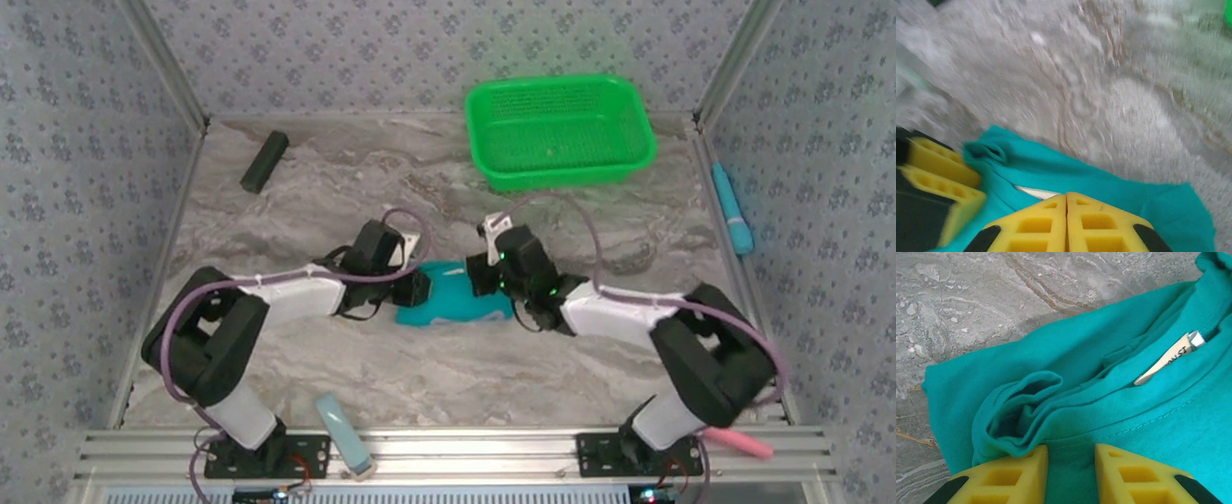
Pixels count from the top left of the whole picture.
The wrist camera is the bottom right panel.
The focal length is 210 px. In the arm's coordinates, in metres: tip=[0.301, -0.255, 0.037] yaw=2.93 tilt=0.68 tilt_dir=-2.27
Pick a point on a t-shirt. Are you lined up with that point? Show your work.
T-shirt: at (1069, 357)
Where the gripper would land, going straight down: (1069, 456)
Error right in the image ≈ 0.001 m
Error up in the image ≈ 0.047 m
Image right, in the arm's axes = (cos(yaw), sin(yaw)) = (cos(2.93), sin(2.93)) = (-0.978, 0.210)
Image up, in the arm's axes = (-sin(yaw), cos(yaw)) = (-0.210, -0.978)
Move = error right * image right + error up * image up = 0.001 * (-0.978, 0.210) + 0.047 * (-0.210, -0.978) = (-0.011, -0.046) m
New position = tip + move = (0.301, -0.255) + (-0.011, -0.046) = (0.290, -0.301) m
Length of the move = sqrt((-0.011)^2 + (-0.046)^2) = 0.047 m
Lined up (within 0.02 m)? 0.047 >= 0.02, so no
